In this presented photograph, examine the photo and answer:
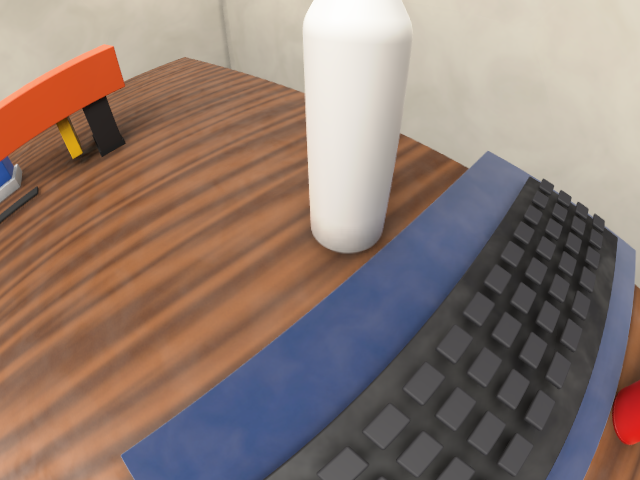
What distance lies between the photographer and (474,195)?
0.374 m

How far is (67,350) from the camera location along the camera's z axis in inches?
9.38

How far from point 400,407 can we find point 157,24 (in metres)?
2.362

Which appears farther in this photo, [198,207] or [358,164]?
[198,207]

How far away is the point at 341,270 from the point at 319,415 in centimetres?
14.5

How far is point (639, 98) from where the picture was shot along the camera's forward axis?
1.700 feet

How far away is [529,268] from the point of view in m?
0.246

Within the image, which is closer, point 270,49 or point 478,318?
point 478,318

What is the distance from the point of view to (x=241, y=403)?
8.47 inches

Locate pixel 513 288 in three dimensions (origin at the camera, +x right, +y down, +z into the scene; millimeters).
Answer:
(188, 47, 258)

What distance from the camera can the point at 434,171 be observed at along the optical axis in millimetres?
419

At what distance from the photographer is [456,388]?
0.183m

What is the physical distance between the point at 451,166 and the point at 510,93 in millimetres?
802

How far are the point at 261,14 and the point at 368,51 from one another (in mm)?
1946

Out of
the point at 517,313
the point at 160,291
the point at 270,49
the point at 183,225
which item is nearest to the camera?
the point at 517,313

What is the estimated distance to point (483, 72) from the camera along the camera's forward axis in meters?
0.927

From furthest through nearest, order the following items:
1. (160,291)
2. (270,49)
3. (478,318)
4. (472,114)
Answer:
(270,49) > (472,114) > (160,291) > (478,318)

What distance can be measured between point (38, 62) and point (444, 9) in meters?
2.183

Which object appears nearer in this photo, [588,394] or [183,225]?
[588,394]

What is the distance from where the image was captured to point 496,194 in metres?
0.376

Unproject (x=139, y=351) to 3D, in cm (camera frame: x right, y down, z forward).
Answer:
(-17.1, 10.6, 24.7)

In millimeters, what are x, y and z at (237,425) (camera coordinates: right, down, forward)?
(-63, 143, 203)

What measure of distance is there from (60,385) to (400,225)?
416mm
